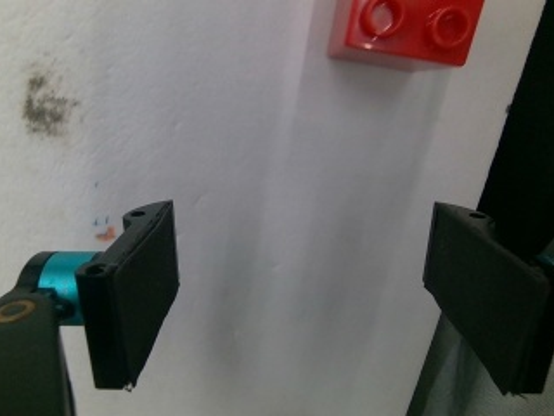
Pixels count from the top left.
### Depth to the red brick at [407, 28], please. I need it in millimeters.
92mm

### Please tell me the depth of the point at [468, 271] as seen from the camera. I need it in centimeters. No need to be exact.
9cm

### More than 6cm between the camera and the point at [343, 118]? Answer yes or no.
yes

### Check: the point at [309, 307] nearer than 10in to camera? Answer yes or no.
yes

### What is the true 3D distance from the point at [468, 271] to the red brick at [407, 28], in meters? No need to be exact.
0.06m

